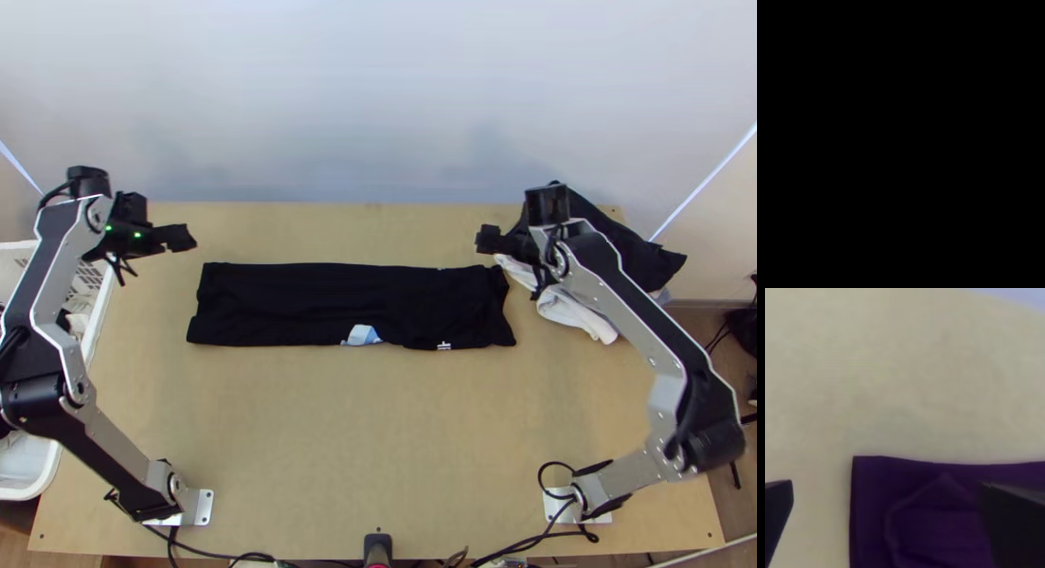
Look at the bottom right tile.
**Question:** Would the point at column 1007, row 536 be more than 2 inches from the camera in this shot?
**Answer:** Yes.

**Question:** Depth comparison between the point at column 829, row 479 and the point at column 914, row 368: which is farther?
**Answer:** point at column 914, row 368

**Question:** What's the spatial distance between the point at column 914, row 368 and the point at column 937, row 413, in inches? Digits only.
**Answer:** 1.8

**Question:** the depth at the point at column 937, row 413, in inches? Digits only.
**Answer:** 10.8

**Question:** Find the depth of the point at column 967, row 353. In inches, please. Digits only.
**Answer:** 11.8

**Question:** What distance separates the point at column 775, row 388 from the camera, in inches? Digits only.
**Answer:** 9.2

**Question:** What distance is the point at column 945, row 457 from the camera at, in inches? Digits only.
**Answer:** 10.4

